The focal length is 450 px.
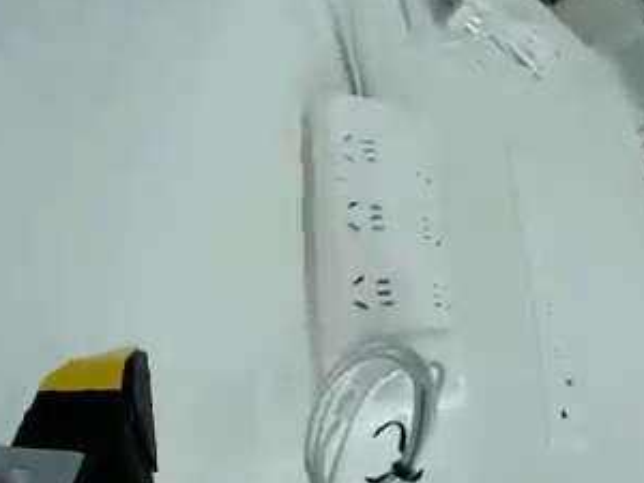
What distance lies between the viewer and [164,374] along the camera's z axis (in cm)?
20.3

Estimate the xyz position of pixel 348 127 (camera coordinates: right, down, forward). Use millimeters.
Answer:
(16, -71, 279)

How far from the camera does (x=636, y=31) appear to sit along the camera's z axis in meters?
1.302

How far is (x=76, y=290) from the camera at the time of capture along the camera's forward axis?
0.191 meters

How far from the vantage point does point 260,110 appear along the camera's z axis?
280 millimetres

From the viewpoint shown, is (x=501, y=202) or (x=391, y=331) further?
(x=501, y=202)

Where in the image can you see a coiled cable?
(370,428)

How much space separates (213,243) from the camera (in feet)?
0.779

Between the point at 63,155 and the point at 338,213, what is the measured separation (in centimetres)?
15.5

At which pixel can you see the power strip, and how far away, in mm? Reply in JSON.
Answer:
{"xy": [385, 243], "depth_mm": 257}

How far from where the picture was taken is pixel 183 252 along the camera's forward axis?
227 mm

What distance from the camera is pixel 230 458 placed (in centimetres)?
20.5

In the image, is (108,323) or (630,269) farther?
(630,269)

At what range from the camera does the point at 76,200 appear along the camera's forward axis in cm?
20.2

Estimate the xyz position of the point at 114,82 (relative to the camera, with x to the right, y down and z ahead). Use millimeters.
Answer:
(-122, -83, 229)

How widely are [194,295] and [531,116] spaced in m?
0.451

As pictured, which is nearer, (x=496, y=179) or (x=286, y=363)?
(x=286, y=363)

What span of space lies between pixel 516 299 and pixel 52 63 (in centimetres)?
37.9

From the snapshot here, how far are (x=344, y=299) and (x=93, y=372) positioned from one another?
0.518 ft
